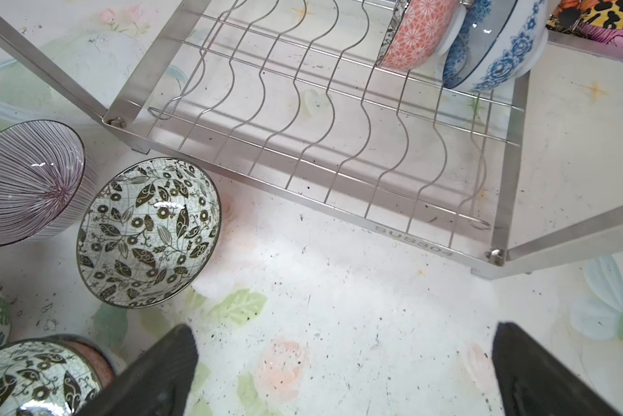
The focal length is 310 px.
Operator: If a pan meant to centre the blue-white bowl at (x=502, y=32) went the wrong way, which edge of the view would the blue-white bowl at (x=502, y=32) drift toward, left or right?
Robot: Right
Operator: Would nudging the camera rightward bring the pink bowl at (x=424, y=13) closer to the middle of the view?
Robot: Yes
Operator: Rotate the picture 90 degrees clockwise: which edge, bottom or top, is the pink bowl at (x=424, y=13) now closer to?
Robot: Bottom
